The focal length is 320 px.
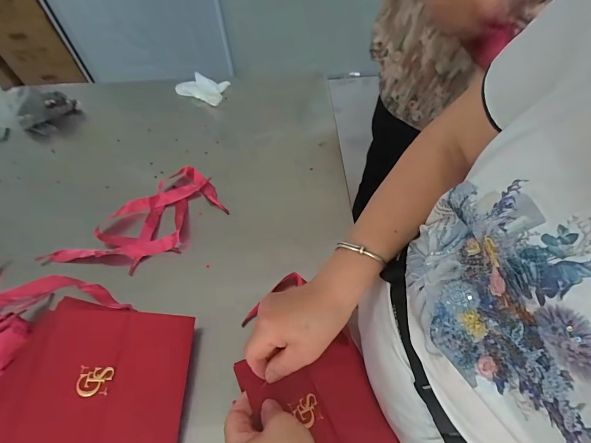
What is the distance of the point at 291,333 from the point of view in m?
0.295

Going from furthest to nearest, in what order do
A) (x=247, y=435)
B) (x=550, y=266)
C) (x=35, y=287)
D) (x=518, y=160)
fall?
(x=35, y=287)
(x=247, y=435)
(x=518, y=160)
(x=550, y=266)

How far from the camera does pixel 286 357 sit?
0.306 meters

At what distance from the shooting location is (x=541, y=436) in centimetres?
17.6

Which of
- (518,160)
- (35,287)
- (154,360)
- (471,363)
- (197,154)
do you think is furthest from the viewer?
(197,154)

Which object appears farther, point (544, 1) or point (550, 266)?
point (544, 1)

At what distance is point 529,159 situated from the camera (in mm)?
184

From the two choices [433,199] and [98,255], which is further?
[98,255]

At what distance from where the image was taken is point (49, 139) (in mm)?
638

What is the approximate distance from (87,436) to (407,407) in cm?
30.2

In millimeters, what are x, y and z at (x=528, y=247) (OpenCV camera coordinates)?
(127, 14, 176)

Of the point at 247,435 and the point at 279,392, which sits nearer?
the point at 247,435

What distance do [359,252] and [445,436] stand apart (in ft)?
0.542

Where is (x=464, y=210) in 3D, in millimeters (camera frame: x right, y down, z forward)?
(116, -8, 222)

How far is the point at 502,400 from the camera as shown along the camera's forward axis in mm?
196

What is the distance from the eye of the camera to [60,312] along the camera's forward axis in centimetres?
37.6

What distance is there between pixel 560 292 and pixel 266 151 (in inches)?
19.24

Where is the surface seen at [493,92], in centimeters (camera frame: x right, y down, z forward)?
(16.1, -10.5, 26.2)

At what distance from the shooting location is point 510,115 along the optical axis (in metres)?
0.242

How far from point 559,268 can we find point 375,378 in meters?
0.220

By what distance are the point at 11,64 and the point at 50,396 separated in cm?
224.5

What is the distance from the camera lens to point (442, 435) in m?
0.264

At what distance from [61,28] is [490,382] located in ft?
7.627
